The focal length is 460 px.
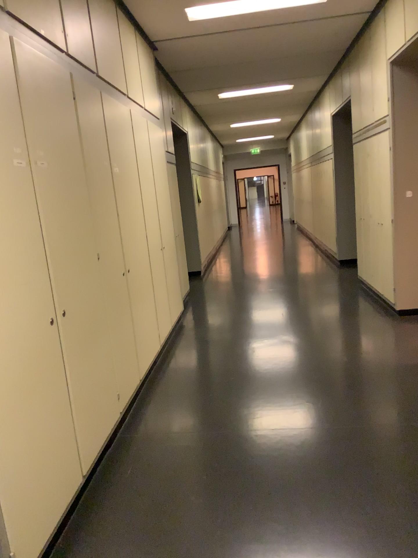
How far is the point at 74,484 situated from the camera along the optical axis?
214 centimetres

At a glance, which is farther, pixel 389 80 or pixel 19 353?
pixel 389 80

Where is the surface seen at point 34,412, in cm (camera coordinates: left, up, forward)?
(68, -55, 181)

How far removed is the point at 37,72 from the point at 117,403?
6.26 ft

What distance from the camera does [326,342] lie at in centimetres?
409

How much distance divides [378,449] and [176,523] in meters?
1.13

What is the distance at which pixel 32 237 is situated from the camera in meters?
1.90

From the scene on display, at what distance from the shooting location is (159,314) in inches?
167

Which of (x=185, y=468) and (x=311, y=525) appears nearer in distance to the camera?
(x=311, y=525)

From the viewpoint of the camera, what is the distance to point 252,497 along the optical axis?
2174mm

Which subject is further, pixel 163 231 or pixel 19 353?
pixel 163 231

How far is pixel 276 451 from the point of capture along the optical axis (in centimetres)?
251

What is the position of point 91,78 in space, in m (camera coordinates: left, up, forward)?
(0.72, 1.19, 2.84)

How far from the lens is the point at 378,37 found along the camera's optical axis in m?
4.41

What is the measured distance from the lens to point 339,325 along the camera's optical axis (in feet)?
14.8

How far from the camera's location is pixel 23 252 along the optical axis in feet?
5.99

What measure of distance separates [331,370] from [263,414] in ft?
2.68

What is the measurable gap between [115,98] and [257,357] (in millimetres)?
2334

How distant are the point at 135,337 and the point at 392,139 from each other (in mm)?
2935

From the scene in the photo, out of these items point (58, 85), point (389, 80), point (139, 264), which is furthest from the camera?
point (389, 80)

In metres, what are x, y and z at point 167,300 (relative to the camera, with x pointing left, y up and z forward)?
(0.41, -0.29, 4.73)

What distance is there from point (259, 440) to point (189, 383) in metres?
0.99

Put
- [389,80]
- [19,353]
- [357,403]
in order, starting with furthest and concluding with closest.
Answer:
[389,80] > [357,403] > [19,353]
